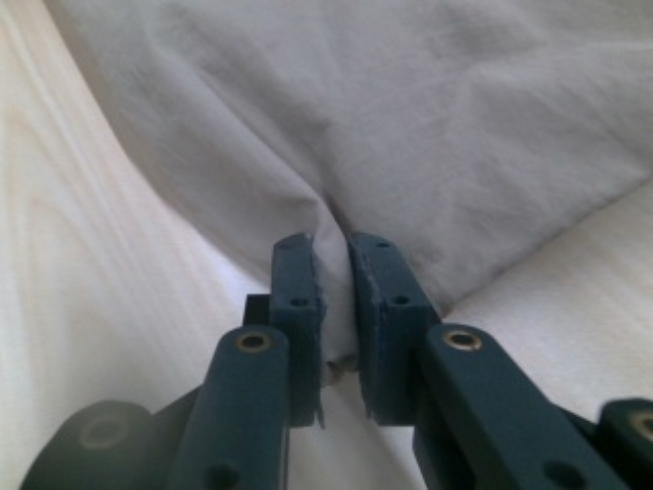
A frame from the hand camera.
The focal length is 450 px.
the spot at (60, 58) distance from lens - 0.160m
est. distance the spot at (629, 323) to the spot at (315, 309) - 0.087m
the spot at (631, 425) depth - 0.056m
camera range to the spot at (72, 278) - 0.116m
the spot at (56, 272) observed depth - 0.116m
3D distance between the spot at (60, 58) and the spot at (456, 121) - 0.146m
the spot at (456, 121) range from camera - 0.135m
